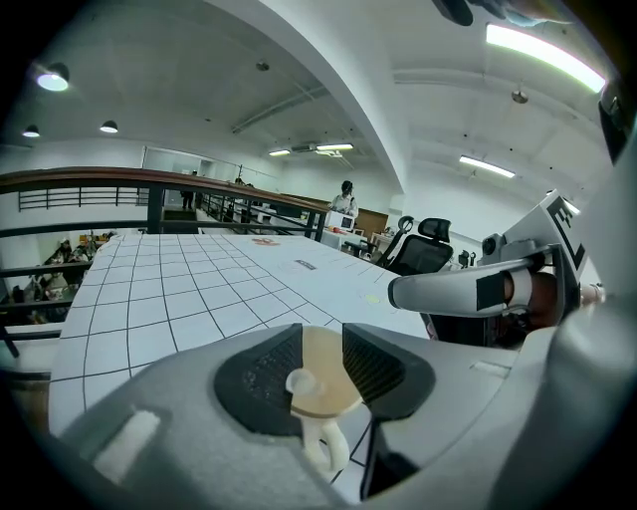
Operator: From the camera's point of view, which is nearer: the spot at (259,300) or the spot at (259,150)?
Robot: the spot at (259,300)
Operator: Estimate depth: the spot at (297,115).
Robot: 2.7 m
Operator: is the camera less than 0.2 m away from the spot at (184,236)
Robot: no
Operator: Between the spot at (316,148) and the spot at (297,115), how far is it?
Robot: 0.9 m
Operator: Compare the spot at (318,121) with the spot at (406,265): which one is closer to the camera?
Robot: the spot at (406,265)
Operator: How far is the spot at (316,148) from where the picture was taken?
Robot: 3.3 m
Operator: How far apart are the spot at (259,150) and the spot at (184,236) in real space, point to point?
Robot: 5.4 m
